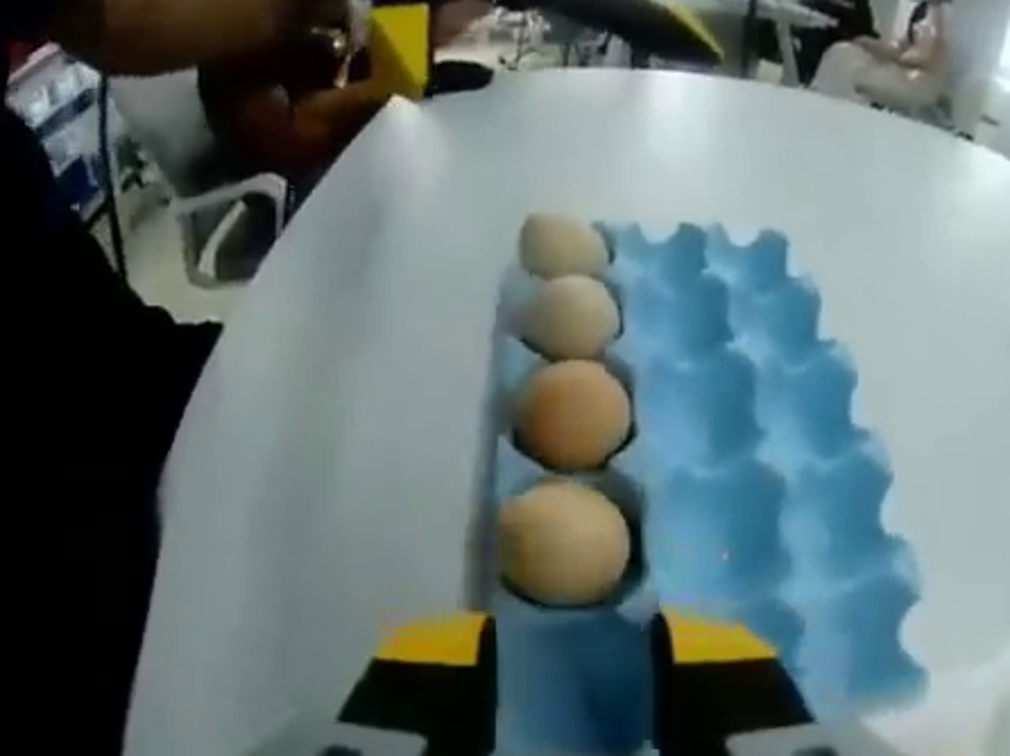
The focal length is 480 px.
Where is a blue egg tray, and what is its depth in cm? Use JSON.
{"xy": [746, 478], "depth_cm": 15.4}
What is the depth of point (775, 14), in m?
1.30
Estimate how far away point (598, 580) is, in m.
0.13
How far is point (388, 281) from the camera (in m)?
0.27
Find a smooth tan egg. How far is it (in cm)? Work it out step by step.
Position in the image: (571, 320)
Opposite edges: (524, 316), (619, 316)
Span in the image = 619 - 524 = 95 px
Actual span ~ 3.7 cm
Depth = focal length * actual span / span in the image = 480 * 3.7 / 95 = 18.7 cm
